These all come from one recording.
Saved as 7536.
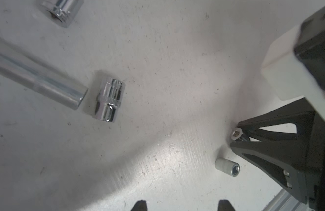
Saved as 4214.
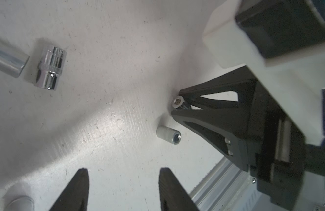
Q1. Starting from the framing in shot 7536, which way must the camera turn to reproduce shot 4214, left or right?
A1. right

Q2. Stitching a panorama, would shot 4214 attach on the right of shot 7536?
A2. yes

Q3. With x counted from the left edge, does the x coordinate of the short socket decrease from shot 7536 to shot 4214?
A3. yes

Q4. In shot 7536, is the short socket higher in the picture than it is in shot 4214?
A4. no

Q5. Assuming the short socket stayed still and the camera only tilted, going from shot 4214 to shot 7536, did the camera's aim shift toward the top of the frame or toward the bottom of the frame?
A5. toward the top of the frame

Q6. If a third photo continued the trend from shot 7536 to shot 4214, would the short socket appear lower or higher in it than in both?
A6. higher

